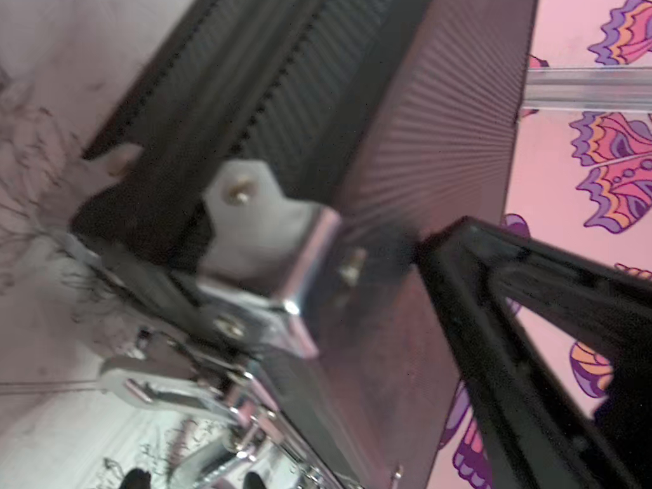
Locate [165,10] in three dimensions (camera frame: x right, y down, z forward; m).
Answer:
(-0.040, -0.055, 0.101)

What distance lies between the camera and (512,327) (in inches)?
4.37

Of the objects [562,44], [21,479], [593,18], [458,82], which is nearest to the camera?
[21,479]

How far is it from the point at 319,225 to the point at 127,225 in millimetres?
33

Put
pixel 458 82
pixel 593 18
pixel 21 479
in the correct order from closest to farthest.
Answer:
pixel 21 479, pixel 458 82, pixel 593 18

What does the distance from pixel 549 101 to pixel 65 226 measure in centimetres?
70.5

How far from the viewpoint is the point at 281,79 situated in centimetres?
8.1

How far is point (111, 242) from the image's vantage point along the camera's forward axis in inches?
2.68

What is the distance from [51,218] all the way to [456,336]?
0.100m

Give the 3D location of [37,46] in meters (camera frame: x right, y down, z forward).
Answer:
(-0.056, -0.037, 0.073)

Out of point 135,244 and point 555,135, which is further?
point 555,135

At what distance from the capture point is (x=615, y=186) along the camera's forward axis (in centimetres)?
62.4

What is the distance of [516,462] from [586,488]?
0.017 meters

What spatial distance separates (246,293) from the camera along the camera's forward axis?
59mm

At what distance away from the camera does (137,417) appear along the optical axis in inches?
4.75

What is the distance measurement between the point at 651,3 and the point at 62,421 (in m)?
0.672

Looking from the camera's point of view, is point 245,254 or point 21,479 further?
point 21,479

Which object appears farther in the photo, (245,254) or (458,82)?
(458,82)

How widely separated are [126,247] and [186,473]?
0.108m

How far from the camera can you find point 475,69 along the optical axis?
5.33 inches

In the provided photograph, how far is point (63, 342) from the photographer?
91 millimetres

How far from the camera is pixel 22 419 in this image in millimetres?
84

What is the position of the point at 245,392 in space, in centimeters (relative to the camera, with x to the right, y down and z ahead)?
(-1.7, 2.9, 8.8)
